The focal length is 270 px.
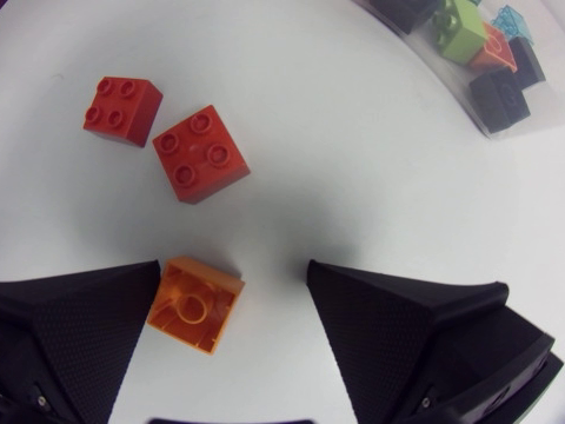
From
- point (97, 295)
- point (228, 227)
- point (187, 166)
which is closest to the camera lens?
point (97, 295)

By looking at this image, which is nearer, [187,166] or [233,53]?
[187,166]

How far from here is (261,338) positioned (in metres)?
0.119

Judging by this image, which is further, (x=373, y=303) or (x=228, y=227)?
(x=228, y=227)

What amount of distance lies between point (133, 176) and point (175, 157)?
0.123ft

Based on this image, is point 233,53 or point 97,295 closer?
point 97,295

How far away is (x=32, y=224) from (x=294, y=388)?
0.192m

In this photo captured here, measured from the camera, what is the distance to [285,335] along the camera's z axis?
0.392 feet

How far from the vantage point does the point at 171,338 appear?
119 mm

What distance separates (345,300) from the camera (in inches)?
3.27

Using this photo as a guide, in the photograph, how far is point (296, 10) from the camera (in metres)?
0.127

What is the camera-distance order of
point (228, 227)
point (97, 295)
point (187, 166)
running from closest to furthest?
point (97, 295), point (187, 166), point (228, 227)

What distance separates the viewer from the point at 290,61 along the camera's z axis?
4.93 inches

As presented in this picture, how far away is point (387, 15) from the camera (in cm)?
11.7

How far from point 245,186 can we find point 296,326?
0.232ft

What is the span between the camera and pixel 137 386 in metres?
0.117

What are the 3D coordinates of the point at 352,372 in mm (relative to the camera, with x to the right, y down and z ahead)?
(25, 53, 75)

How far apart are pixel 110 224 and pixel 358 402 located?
0.140m

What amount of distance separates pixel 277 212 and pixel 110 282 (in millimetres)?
78

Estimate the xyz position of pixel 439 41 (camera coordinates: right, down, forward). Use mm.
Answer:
(87, -85, 102)

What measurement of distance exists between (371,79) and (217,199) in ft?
0.335

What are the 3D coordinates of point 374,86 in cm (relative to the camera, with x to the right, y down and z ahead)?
(5.1, -6.5, 12.5)

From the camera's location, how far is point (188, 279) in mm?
104
